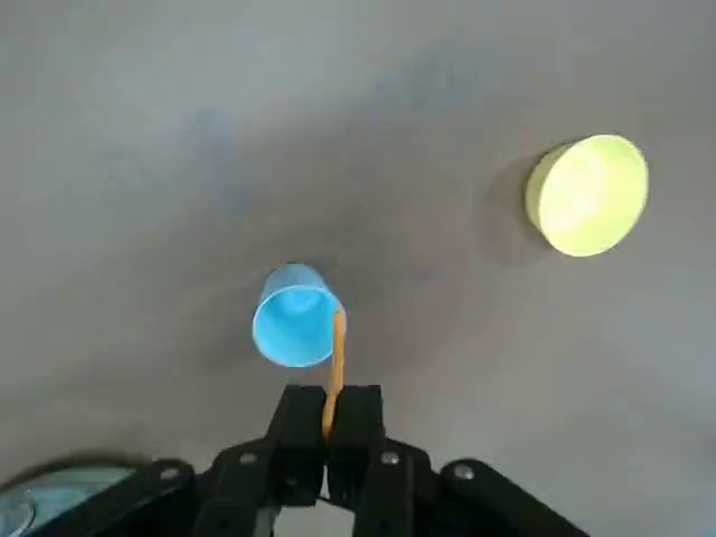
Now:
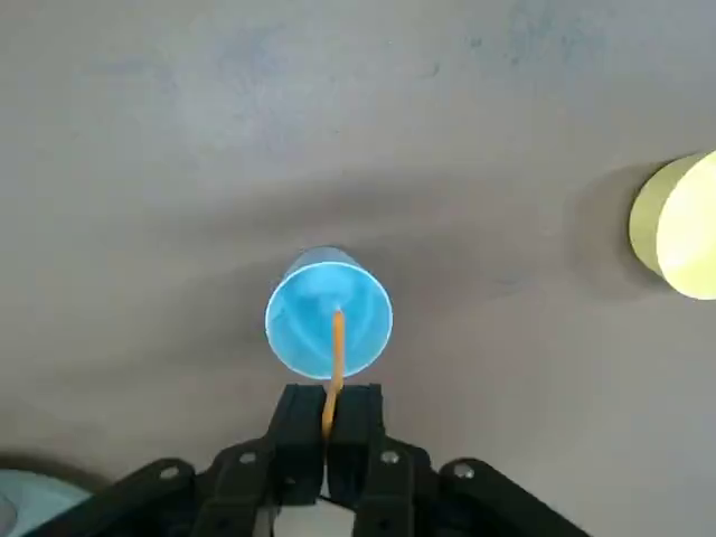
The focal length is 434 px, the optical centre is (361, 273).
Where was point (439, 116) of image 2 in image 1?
[357, 149]
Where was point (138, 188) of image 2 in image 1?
[132, 248]
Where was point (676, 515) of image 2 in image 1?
[603, 413]
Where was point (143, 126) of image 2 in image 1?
[126, 201]
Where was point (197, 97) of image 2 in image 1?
[164, 171]
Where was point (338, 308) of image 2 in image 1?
[306, 309]
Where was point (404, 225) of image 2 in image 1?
[346, 237]
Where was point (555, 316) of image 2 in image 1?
[479, 282]
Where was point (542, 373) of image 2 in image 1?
[477, 327]
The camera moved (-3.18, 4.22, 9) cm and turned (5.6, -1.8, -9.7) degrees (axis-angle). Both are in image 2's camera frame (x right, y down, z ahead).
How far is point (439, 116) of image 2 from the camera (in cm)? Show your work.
In image 1: (357, 149)
Lens distortion: small
With the camera's turn undone = (357, 149) rotated by (-5.6, 1.8, 9.7) degrees = (387, 196)
Shift in y = 196 - 116 = 80 px
Pixels from centre = 196 - 273 = -77 px
Depth = (focal length * move down - pixels from centre * move ahead) / shift = (434 * 4.22 - (-77) * 9) / 80 = (1831.48 - (-693)) / 80 = 2524.48 / 80 = 31.6 cm
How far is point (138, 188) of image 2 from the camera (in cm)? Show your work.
In image 1: (132, 248)
Lens distortion: small
With the camera's turn undone = (132, 248) rotated by (-5.6, 1.8, 9.7) degrees = (154, 254)
Shift in y = 254 - 188 = 66 px
Pixels from centre = 254 - 273 = -19 px
Depth = (focal length * move down - pixels from centre * move ahead) / shift = (434 * 4.22 - (-19) * 9) / 66 = (1831.48 - (-171)) / 66 = 2002.48 / 66 = 30.3 cm
